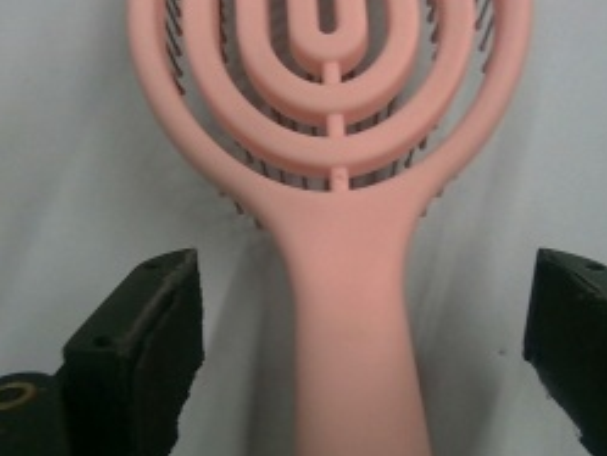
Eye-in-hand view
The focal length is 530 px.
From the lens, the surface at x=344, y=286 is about 4 in away.
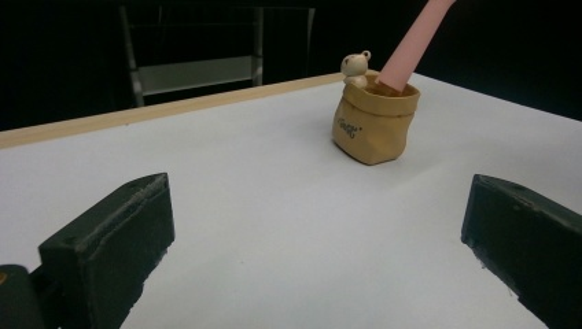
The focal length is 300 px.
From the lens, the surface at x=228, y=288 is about 7 in away.
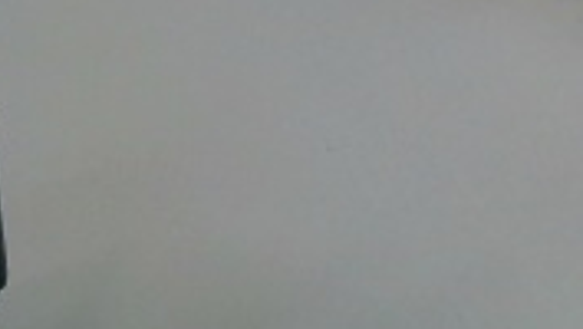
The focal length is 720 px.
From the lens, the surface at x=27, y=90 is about 9 in away.
